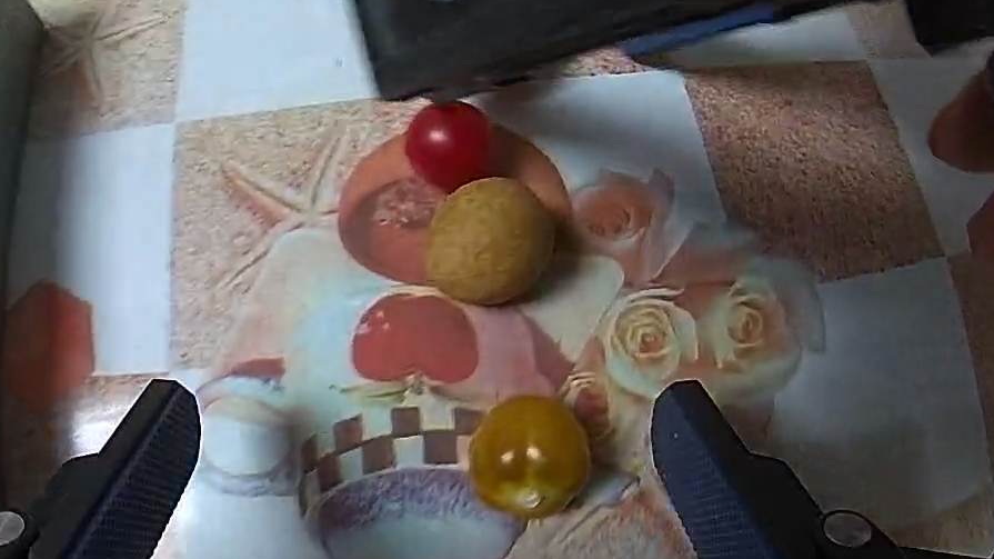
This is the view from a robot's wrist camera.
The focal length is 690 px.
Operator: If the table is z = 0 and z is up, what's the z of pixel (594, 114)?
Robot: 0.0cm
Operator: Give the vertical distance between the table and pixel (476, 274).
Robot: 1.7cm
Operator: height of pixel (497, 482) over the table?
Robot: 1.6cm
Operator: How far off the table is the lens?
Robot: 14.3cm
